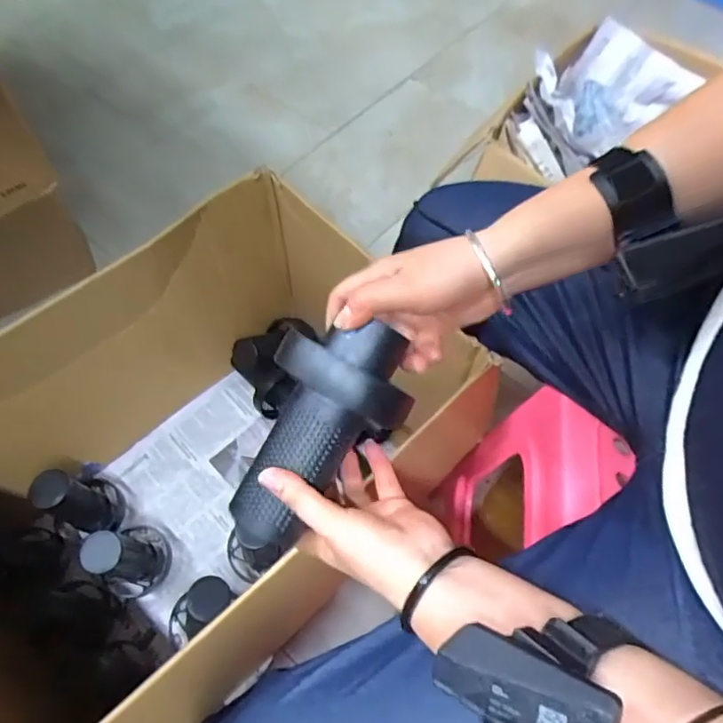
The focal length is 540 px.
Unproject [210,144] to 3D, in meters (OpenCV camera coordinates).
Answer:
(-0.416, -0.596, 1.492)

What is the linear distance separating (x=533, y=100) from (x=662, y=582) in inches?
25.91

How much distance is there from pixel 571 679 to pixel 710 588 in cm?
11.4

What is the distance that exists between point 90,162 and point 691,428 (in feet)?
5.04

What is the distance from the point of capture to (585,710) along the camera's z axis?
0.677ft

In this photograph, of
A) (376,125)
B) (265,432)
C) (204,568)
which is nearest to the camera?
(204,568)

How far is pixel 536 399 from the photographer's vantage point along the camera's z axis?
53.1cm

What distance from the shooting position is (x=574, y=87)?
33.81 inches

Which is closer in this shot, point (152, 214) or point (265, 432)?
point (265, 432)

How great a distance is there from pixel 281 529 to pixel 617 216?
0.29m

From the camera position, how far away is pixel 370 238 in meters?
1.26

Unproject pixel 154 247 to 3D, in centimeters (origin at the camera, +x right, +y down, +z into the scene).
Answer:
(-26.0, -14.4, 68.4)

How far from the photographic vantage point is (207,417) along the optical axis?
97.1cm

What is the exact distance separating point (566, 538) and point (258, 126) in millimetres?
1372

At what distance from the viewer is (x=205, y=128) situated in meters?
1.47

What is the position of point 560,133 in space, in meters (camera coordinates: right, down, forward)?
(0.281, -0.323, 0.769)

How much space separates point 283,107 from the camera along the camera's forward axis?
4.663 feet

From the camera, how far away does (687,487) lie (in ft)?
0.98

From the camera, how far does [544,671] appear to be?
22.3 cm

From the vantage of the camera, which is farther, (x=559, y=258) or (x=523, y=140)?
(x=523, y=140)

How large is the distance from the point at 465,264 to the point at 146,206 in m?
1.36

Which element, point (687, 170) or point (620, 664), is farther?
point (687, 170)

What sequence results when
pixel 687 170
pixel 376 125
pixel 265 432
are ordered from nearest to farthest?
pixel 687 170 → pixel 265 432 → pixel 376 125
